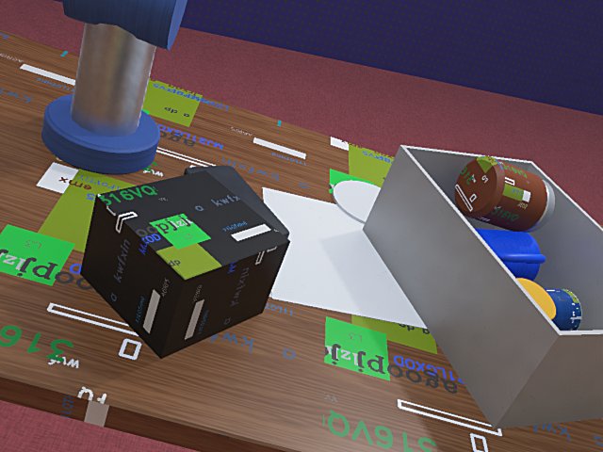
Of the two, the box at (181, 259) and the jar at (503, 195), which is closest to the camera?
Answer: the box
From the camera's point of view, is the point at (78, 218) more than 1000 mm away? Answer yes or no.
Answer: no
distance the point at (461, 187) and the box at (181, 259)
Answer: about 375 mm
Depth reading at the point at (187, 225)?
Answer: about 608 mm
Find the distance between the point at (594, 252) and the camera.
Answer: about 806 mm
